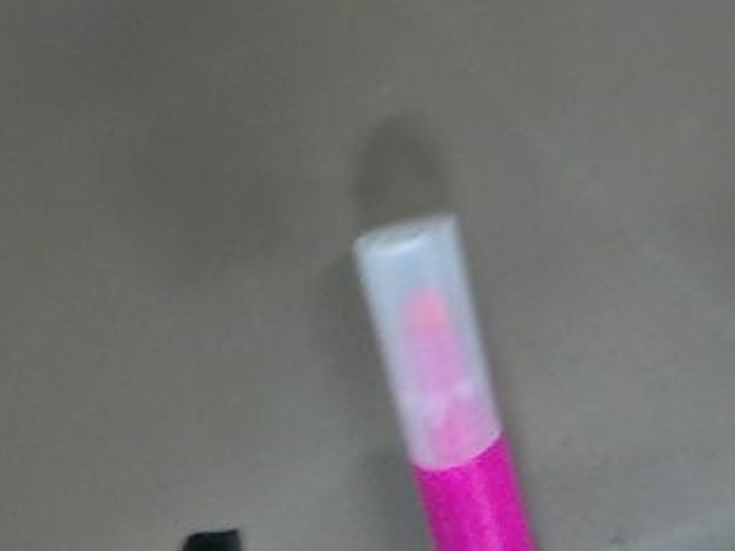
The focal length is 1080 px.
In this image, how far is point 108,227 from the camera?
0.179 meters

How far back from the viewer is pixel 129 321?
0.184 metres

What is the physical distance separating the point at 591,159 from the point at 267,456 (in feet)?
0.243

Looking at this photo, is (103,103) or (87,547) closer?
(103,103)

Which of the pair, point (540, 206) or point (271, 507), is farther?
point (271, 507)

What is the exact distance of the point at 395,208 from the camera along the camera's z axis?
17.3 centimetres

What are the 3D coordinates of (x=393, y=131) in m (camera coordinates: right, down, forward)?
(0.004, -0.023, 0.169)

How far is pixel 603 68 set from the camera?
0.534ft

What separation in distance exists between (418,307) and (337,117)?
0.032 m

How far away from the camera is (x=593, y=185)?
16.9cm

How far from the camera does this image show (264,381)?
0.185 meters

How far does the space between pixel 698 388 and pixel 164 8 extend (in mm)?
105

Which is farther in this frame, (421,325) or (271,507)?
(271,507)

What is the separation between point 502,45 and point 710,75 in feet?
0.106

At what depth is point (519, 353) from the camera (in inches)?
7.04

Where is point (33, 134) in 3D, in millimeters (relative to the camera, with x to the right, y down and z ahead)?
(-53, -23, 176)

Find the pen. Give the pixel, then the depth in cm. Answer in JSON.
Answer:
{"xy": [463, 493], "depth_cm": 17.6}

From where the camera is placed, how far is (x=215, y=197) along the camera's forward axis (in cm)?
17.6
